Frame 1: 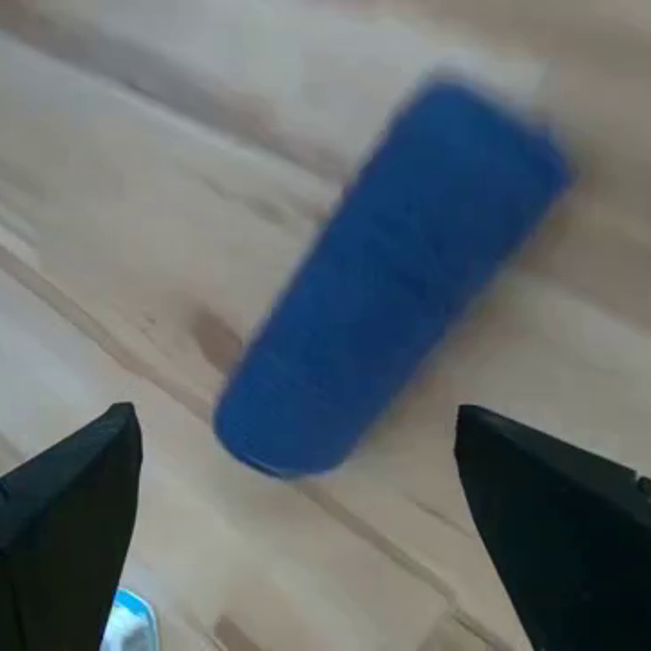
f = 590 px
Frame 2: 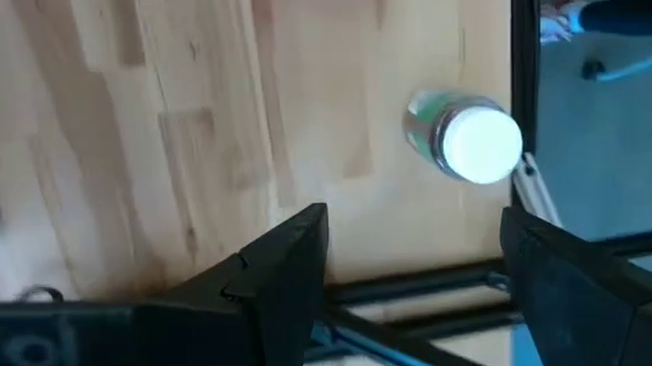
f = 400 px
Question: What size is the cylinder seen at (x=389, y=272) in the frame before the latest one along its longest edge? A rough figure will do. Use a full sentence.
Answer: The longest visible dimension of the cylinder seen at (x=389, y=272) in the frame before the latest one is 10 centimetres.

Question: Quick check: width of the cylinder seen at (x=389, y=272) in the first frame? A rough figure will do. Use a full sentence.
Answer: The real width of the cylinder seen at (x=389, y=272) in the first frame is roughly 4 centimetres.

